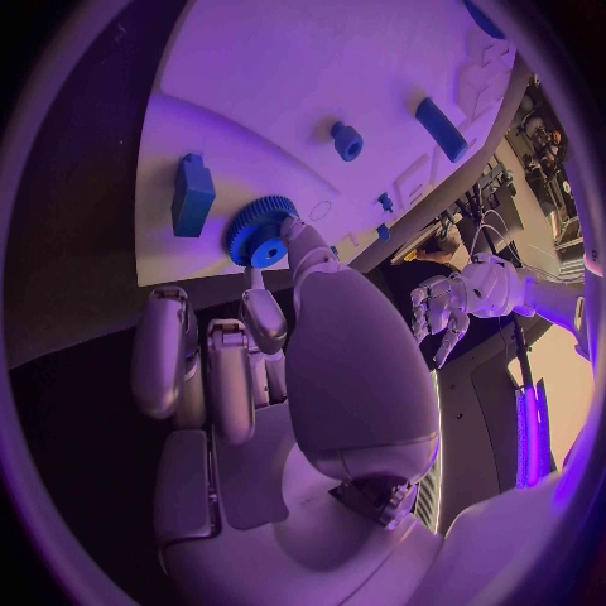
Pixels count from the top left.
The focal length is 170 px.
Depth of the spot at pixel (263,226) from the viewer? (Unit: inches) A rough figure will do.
4
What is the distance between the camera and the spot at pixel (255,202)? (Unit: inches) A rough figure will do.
4
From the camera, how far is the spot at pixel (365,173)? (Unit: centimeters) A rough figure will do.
12
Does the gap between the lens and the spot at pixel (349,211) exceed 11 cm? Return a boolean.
True
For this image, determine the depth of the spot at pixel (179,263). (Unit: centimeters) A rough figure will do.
11
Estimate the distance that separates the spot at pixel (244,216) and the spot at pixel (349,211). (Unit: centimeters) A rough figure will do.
13
